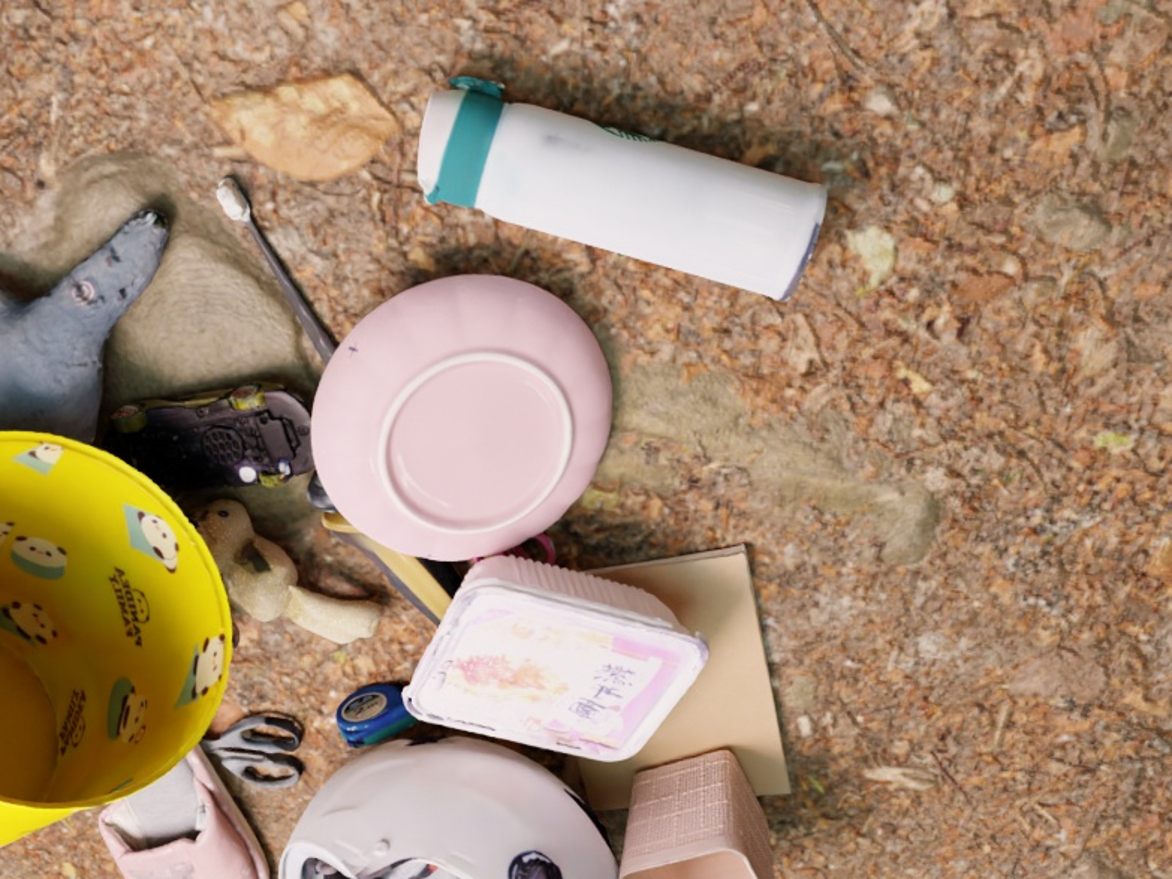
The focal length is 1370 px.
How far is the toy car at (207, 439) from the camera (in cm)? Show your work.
Edges: (102, 446), (309, 424)
Actual size ≈ 13.8 cm
Size in the image = √((309 - 102)² + (446 - 424)²) = 208 px
Distance = focal length × actual size / size in the image = 1370 × 13.8 / 208 = 90.9 cm
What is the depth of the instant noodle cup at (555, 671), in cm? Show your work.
Edges: (437, 631), (686, 693)
Actual size ≈ 17.0 cm
Size in the image = √((686 - 437)² + (693 - 631)²) = 257 px
Distance = focal length × actual size / size in the image = 1370 × 17.0 / 257 = 90.6 cm
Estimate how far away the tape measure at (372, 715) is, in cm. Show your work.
Edges: (337, 727), (404, 703)
Actual size ≈ 5.1 cm
Size in the image = √((404 - 337)² + (727 - 703)²) = 71 px
Distance = focal length × actual size / size in the image = 1370 × 5.1 / 71 = 98.4 cm
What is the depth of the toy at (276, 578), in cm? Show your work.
Edges: (192, 511), (367, 638)
Actual size ≈ 15.0 cm
Size in the image = √((367 - 192)² + (638 - 511)²) = 216 px
Distance = focal length × actual size / size in the image = 1370 × 15.0 / 216 = 95.1 cm
